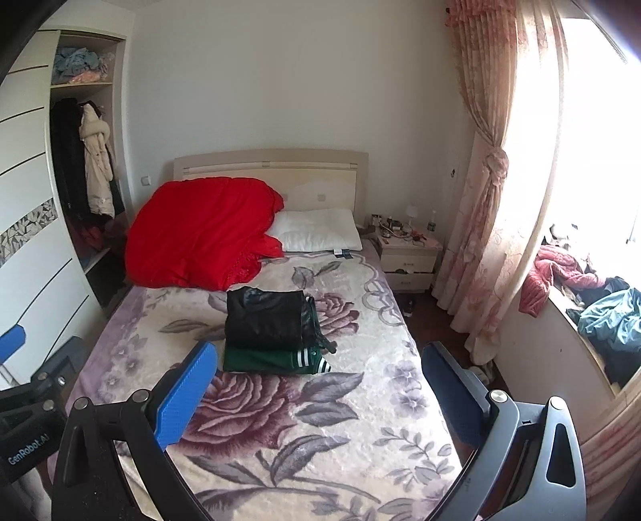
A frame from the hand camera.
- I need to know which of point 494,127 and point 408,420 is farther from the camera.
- Point 494,127.
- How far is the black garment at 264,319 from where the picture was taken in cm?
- Around 87.7 centimetres.
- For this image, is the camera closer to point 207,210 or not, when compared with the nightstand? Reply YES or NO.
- YES.
